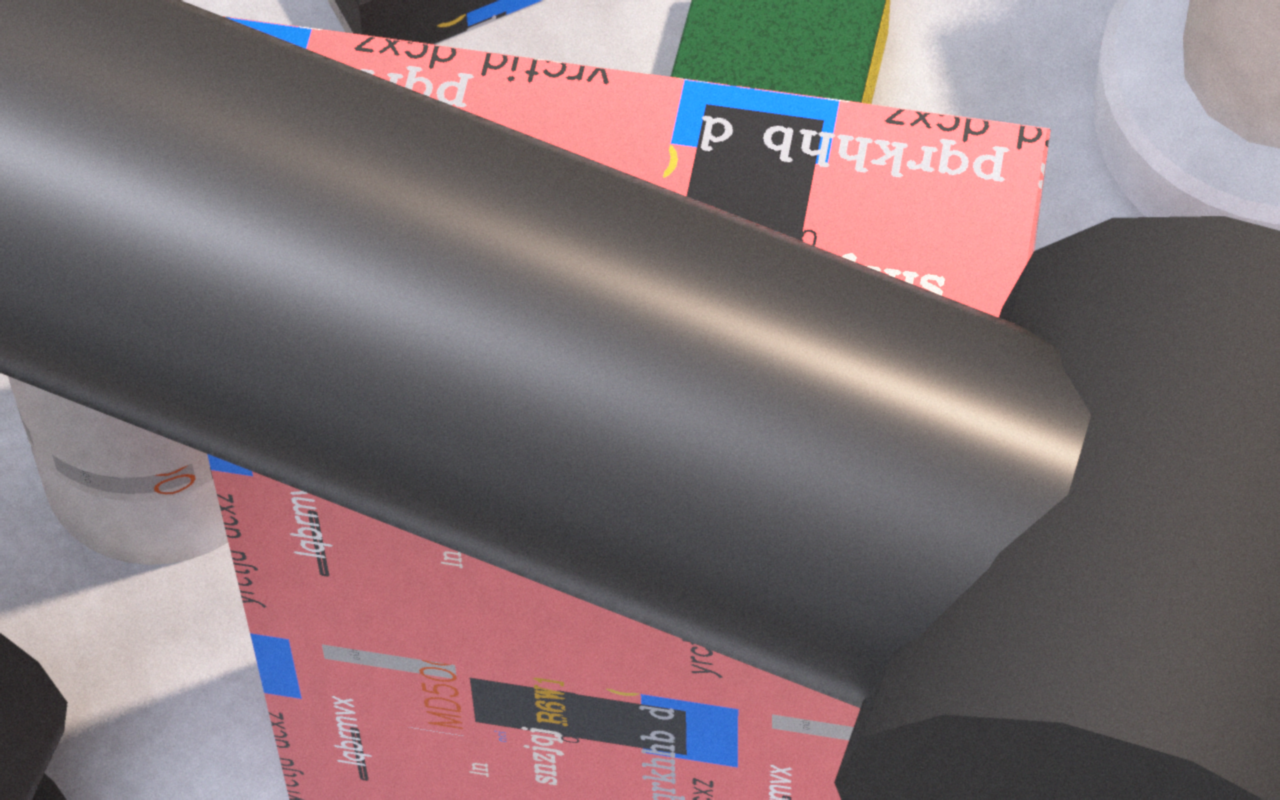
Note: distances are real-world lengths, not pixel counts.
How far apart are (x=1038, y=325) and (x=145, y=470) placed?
490mm

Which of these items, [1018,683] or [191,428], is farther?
[191,428]

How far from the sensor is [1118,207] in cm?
119.3

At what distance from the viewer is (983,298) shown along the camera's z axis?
80.3 cm

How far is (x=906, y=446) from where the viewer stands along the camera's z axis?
0.61 meters

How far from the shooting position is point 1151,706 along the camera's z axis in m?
0.58

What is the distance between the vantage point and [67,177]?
612 millimetres

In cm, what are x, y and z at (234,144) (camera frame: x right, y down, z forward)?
(-6.9, -4.3, 61.5)

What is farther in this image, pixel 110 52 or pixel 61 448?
pixel 61 448

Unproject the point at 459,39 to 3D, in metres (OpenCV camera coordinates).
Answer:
(-0.062, -0.123, 1.235)

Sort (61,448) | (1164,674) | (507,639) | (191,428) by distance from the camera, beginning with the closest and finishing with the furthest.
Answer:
(1164,674) < (191,428) < (507,639) < (61,448)

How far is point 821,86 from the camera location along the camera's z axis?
1174 millimetres

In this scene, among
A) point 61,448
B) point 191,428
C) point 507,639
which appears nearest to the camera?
point 191,428

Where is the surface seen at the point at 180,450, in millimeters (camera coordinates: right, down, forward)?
(-137, 15, 1077)

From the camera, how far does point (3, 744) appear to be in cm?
96.7

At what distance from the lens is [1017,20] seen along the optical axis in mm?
1234

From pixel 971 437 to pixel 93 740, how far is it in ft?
1.78

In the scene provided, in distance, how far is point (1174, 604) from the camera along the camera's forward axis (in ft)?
1.95

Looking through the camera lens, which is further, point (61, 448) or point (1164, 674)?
point (61, 448)

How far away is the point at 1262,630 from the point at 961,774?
5.7 cm

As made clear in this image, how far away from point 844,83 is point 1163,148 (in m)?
0.10

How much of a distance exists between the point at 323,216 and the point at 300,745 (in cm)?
45.7

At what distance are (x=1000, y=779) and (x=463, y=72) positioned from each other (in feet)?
0.95
